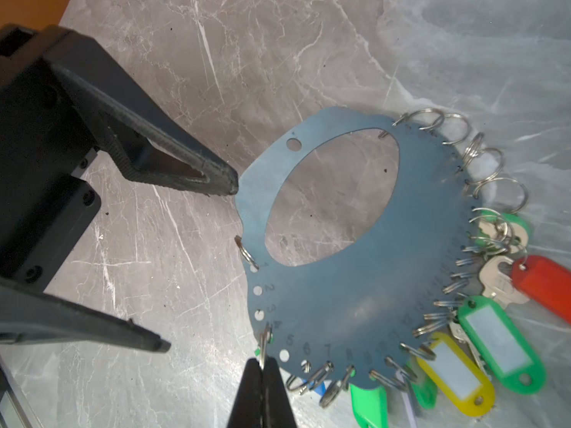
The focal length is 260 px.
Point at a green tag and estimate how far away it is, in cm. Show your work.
Pixel: (369, 400)
Edge pixels: (353, 415), (386, 413)
Size in pixels = √((386 - 353)² + (415 - 413)²) = 33 px
Real size ≈ 1.9 cm
Distance = focal length · real size / size in pixels = 260 · 1.9 / 33 = 15.0 cm
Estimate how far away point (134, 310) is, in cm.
26.2
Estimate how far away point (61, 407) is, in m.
0.276
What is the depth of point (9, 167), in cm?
9.4
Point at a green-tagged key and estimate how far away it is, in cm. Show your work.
Pixel: (513, 360)
Edge pixels: (484, 358), (519, 332)
Size in pixels = √((519 - 484)² + (358 - 332)²) = 44 px
Real size ≈ 2.2 cm
Distance = focal length · real size / size in pixels = 260 · 2.2 / 44 = 13.0 cm
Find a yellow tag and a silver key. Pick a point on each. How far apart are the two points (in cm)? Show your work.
Yellow tag: at (453, 371), depth ≈ 13.8 cm
Silver key: at (499, 290), depth ≈ 14.5 cm
Gap across the image ≈ 5.0 cm
Depth gap = 14.5 - 13.8 = 0.7 cm
Total distance = √(gap across the image² + depth gap²) = √(5.0² + 0.7²) = 5.0 cm
